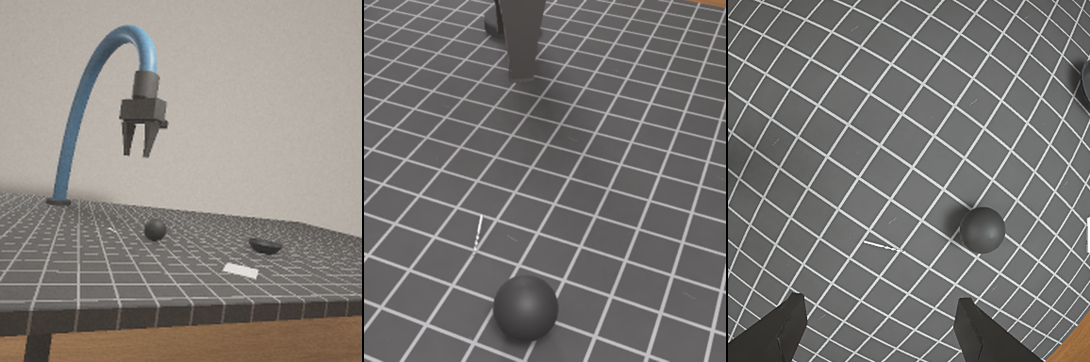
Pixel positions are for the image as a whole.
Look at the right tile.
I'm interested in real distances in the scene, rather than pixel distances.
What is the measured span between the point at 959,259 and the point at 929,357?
182mm

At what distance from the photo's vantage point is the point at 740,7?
263 millimetres

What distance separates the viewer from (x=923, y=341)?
0.328 metres

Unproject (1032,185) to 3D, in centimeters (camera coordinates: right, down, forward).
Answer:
(17.2, 0.4, 31.9)

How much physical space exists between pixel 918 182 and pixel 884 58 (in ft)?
0.536

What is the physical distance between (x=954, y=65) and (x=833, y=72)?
15.6cm

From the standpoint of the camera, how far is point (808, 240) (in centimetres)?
30.2

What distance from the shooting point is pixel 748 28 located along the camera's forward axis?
10.60 inches

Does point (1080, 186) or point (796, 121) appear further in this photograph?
point (1080, 186)

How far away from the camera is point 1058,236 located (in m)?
0.330

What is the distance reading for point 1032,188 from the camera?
0.320 metres

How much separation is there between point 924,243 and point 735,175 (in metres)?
0.278

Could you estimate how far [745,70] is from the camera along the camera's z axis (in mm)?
275

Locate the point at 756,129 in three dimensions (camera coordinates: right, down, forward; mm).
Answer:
(-201, -72, 285)

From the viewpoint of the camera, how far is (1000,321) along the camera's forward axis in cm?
33.6
